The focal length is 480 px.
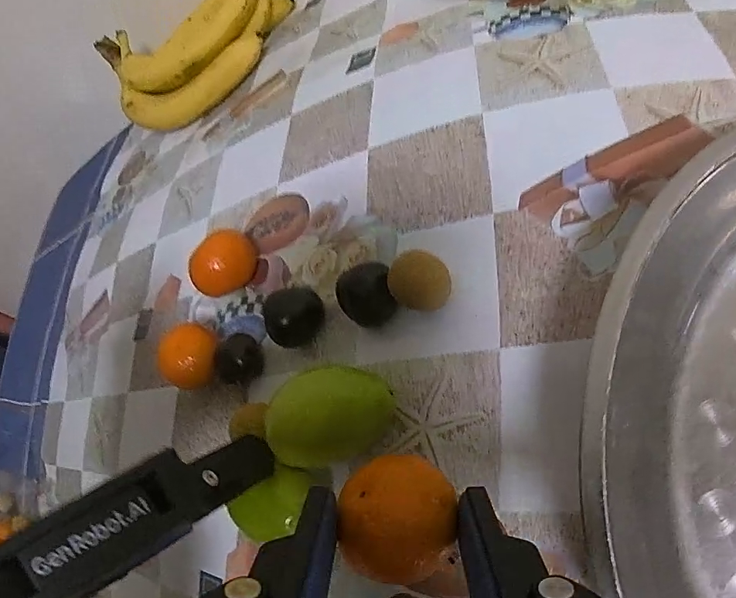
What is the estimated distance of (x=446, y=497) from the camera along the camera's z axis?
0.112m

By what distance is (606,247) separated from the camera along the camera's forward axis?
0.167m

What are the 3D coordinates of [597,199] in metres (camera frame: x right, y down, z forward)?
(0.092, -0.044, 0.176)

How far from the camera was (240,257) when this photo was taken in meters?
0.255

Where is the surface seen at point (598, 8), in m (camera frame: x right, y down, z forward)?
(0.127, -0.176, 0.215)

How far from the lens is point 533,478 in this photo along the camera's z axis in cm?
15.0

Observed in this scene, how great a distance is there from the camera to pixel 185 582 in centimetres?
21.5

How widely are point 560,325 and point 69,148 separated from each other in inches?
28.81

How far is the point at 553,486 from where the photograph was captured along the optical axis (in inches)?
5.71

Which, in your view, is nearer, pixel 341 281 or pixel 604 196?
pixel 604 196

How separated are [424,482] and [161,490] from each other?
0.069 meters

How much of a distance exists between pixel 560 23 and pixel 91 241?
483mm

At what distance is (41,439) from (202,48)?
0.406 meters

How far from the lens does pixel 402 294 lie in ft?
0.615

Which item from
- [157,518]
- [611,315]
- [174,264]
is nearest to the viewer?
[157,518]

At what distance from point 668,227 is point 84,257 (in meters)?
0.524

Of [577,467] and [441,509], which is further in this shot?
[577,467]

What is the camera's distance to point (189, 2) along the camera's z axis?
0.412 metres

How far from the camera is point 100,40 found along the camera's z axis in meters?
0.382

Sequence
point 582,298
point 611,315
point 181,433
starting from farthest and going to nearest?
1. point 181,433
2. point 582,298
3. point 611,315

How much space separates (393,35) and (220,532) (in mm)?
329

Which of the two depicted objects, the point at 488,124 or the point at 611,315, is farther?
the point at 488,124

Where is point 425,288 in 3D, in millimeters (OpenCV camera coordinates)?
(22, -4, 183)
